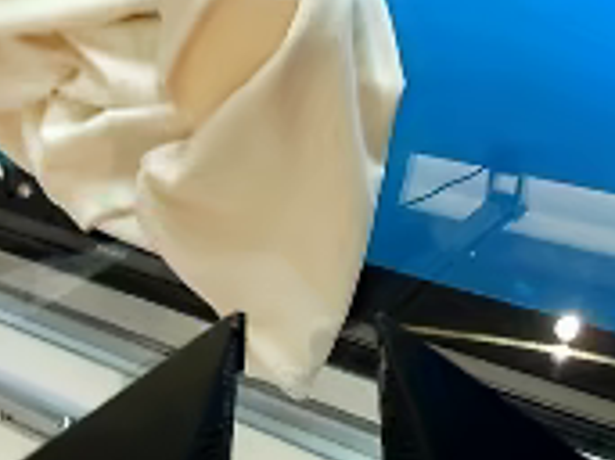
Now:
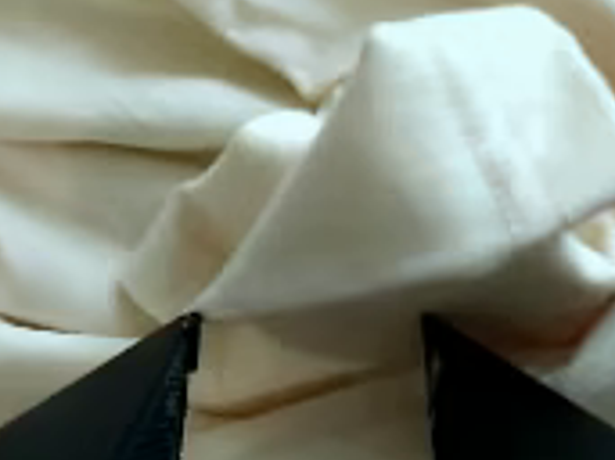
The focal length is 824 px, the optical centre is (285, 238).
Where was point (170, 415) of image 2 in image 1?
on the gripper
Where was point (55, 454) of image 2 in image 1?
on the gripper
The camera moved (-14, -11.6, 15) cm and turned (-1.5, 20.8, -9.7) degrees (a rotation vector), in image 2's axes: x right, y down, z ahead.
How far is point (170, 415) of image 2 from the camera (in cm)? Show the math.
In image 1: it moves with the camera, so can't triangulate
Depth ≈ 14.6 cm
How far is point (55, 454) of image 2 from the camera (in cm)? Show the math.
In image 1: it moves with the camera, so can't triangulate
Depth ≈ 10.6 cm
